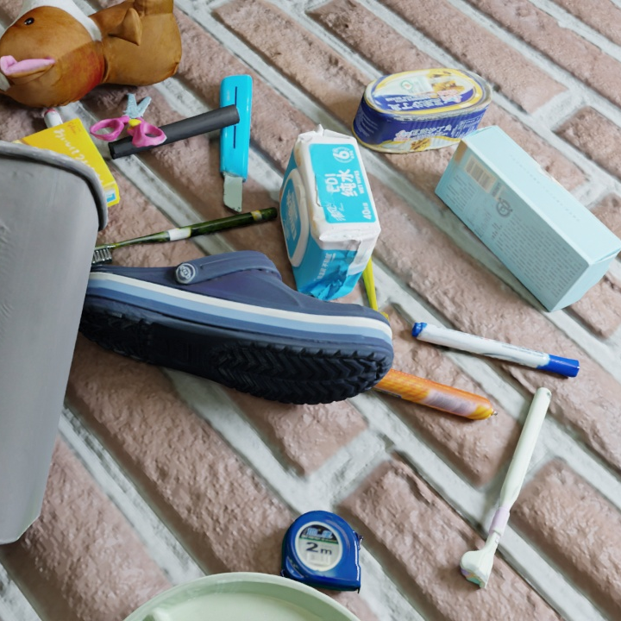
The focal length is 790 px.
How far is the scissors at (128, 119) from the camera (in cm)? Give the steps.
Edge pixels: (89, 132), (163, 132)
True size parallel to the image plane ≈ 7.2 cm
Size in pixels = 163 - 89 = 74 px
Distance from the camera = focal length × true size / size in pixels = 790 × 7.2 / 74 = 76.9 cm
